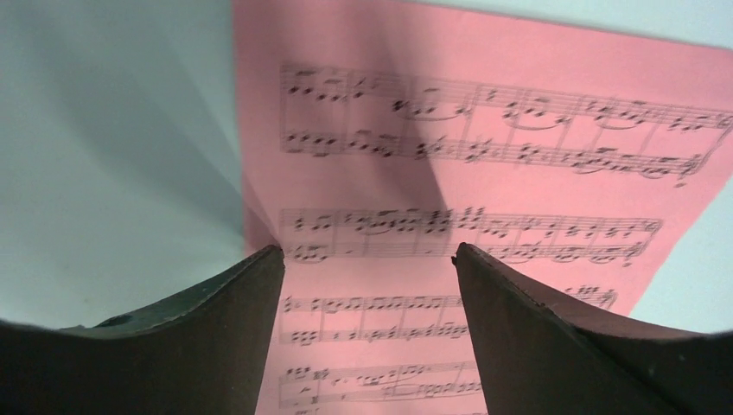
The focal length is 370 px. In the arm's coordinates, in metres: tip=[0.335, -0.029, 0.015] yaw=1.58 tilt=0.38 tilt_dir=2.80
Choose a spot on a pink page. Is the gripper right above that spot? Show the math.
Pink page: at (446, 125)
Where the gripper would land: (366, 244)
Gap right in the image ≈ 0.028 m
Gap up in the image ≈ 0.050 m
Image right, in the arm's axes = (cos(yaw), sin(yaw)) = (cos(1.58), sin(1.58)) = (-0.009, 1.000)
Image up, in the arm's axes = (-sin(yaw), cos(yaw)) = (-1.000, -0.009)
Move = gap right × image right + gap up × image up = 0.028 × (-0.009, 1.000) + 0.050 × (-1.000, -0.009) = (-0.050, 0.028) m
Goal = tip + move = (0.335, -0.029) + (-0.050, 0.028) = (0.285, -0.001) m
Length of the move = √((-0.050)² + 0.028²) = 0.057 m
Lined up (within 0.02 m)? 0.057 ≥ 0.02, so no
